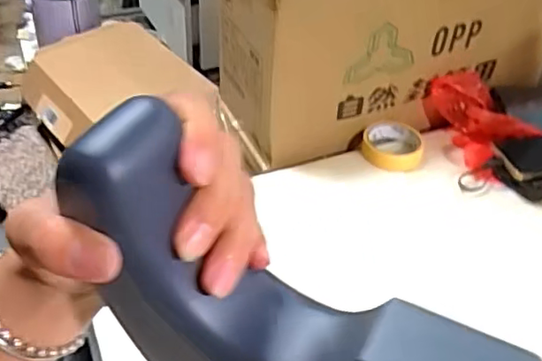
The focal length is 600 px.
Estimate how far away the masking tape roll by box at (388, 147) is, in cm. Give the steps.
Opposite edges: (360, 147), (423, 147)
Real span: about 9.4 cm
Span in pixels = 423 - 360 = 63 px
Distance from the camera = focal length * real span / span in pixels = 600 * 9.4 / 63 = 89.5 cm
